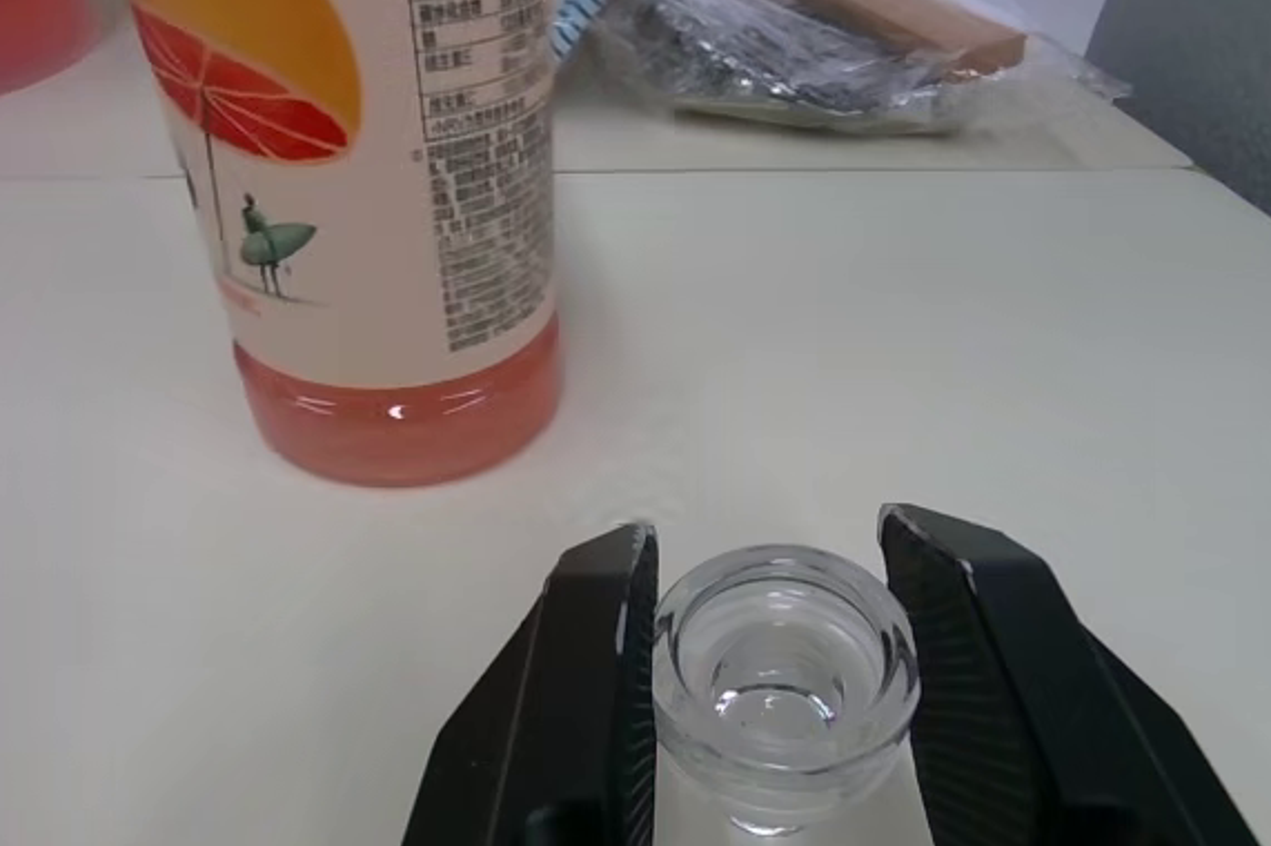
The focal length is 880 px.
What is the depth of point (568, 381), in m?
0.189
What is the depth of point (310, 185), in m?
0.127
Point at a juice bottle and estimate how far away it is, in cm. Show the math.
Pixel: (386, 203)
Endpoints: (202, 222), (552, 215)
Size in pixels = sqrt((552 - 202)^2 + (222 - 215)^2) = 350 px
Real size: about 5.6 cm
Depth = focal length * real size / size in pixels = 880 * 5.6 / 350 = 14.1 cm
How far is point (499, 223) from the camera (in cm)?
14.3
